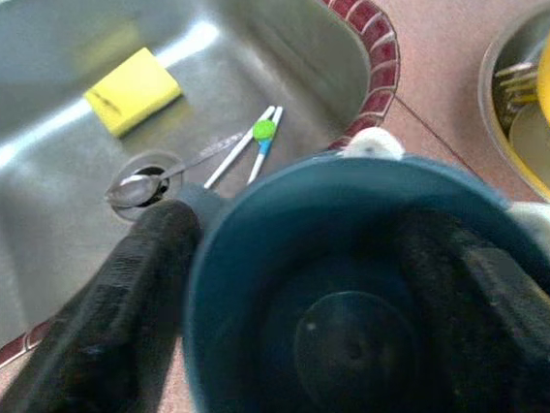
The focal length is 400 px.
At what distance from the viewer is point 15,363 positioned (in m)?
0.189

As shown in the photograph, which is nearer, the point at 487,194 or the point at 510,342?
the point at 510,342

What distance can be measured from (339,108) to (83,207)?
29.3 centimetres

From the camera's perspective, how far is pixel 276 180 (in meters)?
0.089

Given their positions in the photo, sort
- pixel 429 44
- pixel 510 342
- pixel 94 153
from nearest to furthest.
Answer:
pixel 510 342, pixel 429 44, pixel 94 153

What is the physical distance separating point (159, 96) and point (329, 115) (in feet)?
0.650

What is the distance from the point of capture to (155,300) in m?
0.067

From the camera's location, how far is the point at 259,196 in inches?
3.57

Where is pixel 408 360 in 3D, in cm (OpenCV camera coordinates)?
(3.7, 4.3, 10.8)

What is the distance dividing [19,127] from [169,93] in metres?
0.177

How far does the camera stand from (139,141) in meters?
0.443

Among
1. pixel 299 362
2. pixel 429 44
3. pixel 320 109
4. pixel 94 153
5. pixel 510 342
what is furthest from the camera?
pixel 94 153

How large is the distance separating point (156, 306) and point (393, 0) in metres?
0.257

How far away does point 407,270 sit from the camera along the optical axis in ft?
0.305

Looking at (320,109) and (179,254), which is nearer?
(179,254)

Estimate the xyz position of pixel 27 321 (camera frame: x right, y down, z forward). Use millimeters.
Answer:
(-231, 107, 358)

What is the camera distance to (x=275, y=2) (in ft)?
1.102

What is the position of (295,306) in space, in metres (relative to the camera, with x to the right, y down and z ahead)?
(0.007, 0.032, 0.126)

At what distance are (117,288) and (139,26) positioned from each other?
441 millimetres

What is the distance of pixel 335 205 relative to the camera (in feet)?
0.345

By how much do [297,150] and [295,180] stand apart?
0.310 metres

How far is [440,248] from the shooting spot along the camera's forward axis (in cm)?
8.1

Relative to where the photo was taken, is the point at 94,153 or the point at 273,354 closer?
the point at 273,354
